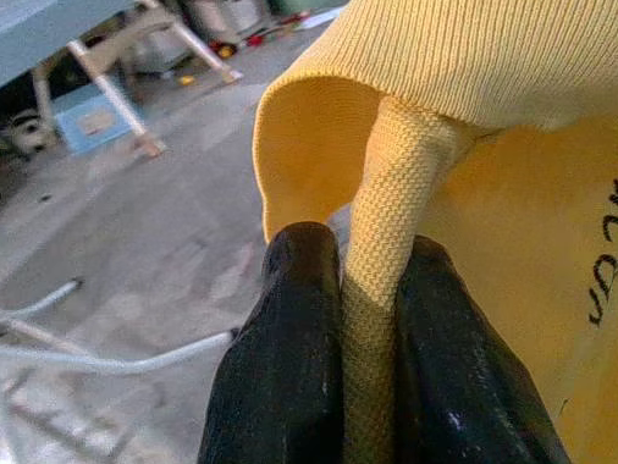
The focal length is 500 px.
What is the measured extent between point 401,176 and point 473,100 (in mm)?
17

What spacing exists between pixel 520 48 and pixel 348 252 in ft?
0.138

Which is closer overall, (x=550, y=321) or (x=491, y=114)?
(x=491, y=114)

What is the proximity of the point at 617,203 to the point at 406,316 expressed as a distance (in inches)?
4.16

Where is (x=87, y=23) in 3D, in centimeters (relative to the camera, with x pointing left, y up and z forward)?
(25.9, 24.4, 58.0)

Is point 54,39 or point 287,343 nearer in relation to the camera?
point 287,343

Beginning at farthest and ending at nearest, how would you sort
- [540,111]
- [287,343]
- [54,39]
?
[54,39] → [540,111] → [287,343]

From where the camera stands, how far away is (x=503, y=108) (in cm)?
8.1

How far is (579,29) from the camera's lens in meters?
0.078

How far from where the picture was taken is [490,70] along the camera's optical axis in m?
0.077

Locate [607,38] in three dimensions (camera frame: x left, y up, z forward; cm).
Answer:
(-5.0, 3.2, 7.9)

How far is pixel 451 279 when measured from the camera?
7.3cm

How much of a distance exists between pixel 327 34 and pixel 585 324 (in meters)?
0.108

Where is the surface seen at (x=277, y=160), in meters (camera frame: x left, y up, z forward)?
(0.007, 0.015, 0.107)

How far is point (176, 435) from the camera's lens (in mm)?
939

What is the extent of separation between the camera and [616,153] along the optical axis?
13.1cm

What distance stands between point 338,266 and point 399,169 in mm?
18

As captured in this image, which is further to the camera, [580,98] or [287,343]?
[580,98]

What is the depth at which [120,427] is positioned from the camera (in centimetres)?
98.1

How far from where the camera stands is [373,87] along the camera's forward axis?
0.080m

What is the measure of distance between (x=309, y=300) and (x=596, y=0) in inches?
2.59

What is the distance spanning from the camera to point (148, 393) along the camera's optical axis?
1019 mm

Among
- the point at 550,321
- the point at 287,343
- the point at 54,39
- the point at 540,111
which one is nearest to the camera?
the point at 287,343
